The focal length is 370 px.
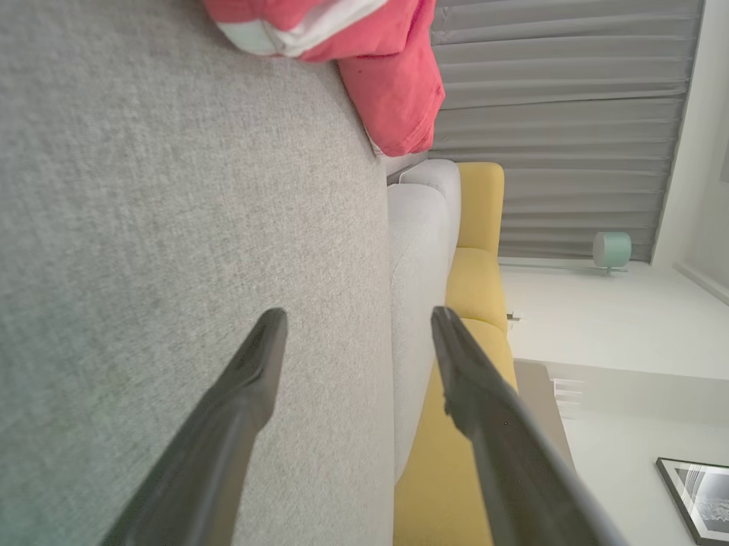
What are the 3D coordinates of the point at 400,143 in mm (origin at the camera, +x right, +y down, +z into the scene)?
(27, -97, 285)

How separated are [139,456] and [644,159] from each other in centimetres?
407.4

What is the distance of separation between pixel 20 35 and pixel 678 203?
4026mm

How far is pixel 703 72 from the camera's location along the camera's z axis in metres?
2.788

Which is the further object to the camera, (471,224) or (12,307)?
(471,224)

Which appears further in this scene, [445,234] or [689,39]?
[689,39]

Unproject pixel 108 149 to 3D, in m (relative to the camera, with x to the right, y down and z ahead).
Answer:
(-0.063, -0.030, 0.089)

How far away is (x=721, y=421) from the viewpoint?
1805 millimetres

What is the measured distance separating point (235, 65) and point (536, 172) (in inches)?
149.18

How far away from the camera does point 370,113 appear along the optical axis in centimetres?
24.3

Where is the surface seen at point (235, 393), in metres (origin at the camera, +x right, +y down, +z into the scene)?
(-0.027, 0.025, 0.076)

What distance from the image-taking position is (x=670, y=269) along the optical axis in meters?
3.161

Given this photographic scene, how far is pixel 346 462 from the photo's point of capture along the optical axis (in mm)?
256

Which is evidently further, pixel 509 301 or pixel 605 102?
pixel 605 102

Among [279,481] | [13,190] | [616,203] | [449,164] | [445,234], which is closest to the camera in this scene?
[13,190]

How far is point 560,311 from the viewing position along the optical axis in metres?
2.520

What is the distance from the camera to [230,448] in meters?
0.066

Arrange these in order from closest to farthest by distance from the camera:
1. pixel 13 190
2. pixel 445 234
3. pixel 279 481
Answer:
pixel 13 190, pixel 279 481, pixel 445 234

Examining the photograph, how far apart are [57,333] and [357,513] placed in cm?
28.3

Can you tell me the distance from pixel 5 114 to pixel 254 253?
0.083 meters

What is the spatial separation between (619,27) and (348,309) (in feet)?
12.859

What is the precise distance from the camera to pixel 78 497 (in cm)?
8.6

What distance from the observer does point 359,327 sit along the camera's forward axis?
0.892 ft
